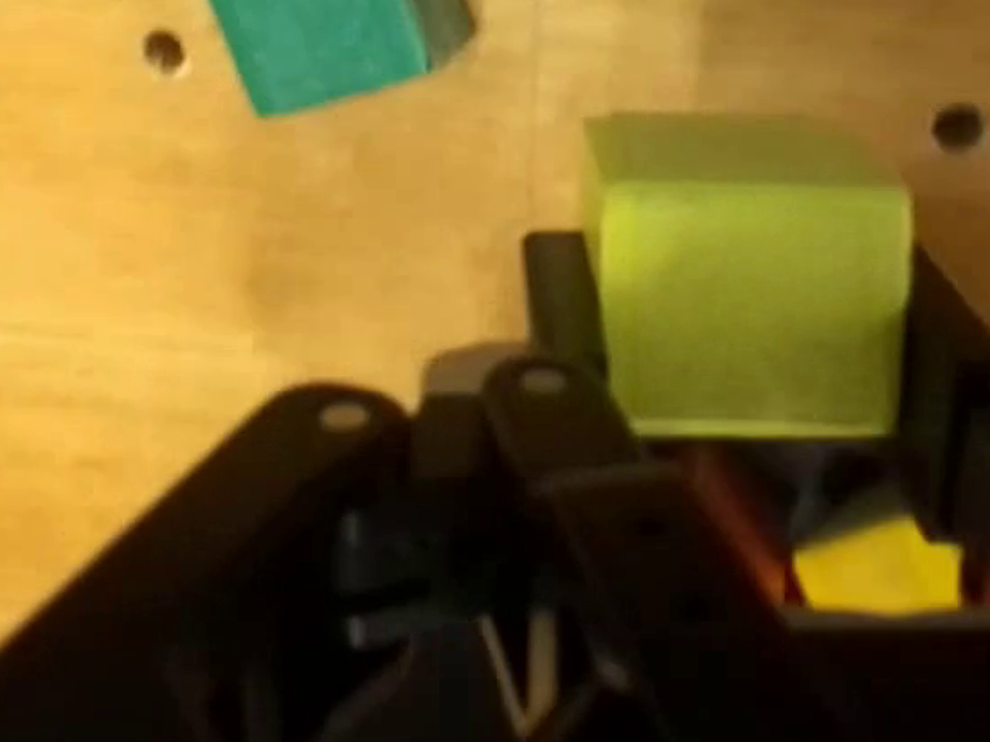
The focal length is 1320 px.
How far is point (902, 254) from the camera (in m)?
0.15
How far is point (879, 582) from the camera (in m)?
0.24
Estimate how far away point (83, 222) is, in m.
0.30
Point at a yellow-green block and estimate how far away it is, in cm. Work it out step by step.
Pixel: (751, 301)
Opposite edges: (595, 275), (911, 281)
Span in pixels = sqrt((911 - 595)^2 + (281 - 275)^2) = 316 px
True span ≈ 3.6 cm
Distance = focal length * true span / span in pixels = 1320 * 3.6 / 316 = 15.0 cm
